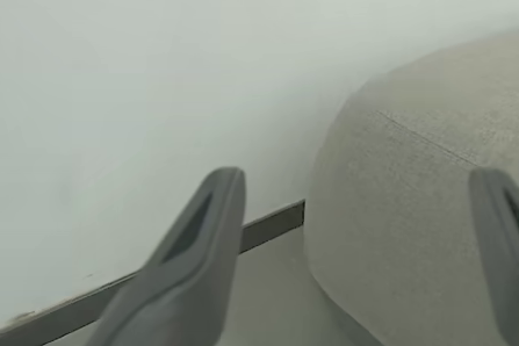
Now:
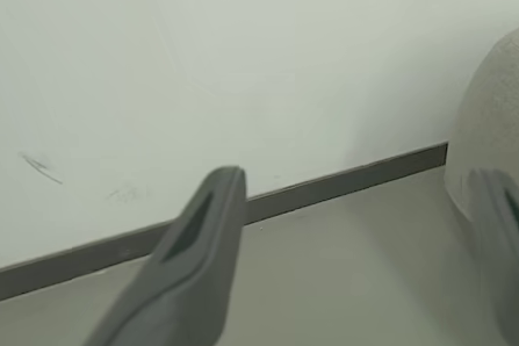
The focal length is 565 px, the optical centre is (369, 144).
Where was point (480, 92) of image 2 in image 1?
[332, 158]
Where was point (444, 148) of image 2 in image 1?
[302, 207]
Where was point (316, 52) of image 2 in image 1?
[136, 121]
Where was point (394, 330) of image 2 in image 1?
out of view
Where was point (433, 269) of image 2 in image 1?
out of view
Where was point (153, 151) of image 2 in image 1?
out of view
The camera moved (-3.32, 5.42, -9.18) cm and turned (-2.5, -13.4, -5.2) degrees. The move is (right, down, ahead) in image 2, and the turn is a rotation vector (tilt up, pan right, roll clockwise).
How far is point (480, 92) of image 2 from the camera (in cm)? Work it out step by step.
In image 1: (332, 158)
Lens distortion: small
Corrected for the turn = (332, 158) rotated by (2.5, 13.4, 5.2) degrees = (465, 136)
Disparity in y = 136 − 92 = 44 px
Pixels from centre = 136 − 144 = -8 px
Depth = (focal length × move down − pixels from centre × move ahead) / disparity = (565 × 5.42 − (-8) × (-9.18)) / 44 = (3062.3 − 73.44) / 44 = 2988.86 / 44 = 67.9 cm
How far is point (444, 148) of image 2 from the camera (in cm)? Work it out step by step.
In image 1: (302, 207)
Lens distortion: small
Corrected for the turn = (302, 207) rotated by (2.5, 13.4, 5.2) degrees = (430, 182)
Disparity in y = 182 − 148 = 34 px
Pixels from centre = 182 − 144 = 38 px
Depth = (focal length × move down − pixels from centre × move ahead) / disparity = (565 × 5.42 − 38 × (-9.18)) / 34 = (3062.3 − (-348.84)) / 34 = 3411.14 / 34 = 100.3 cm
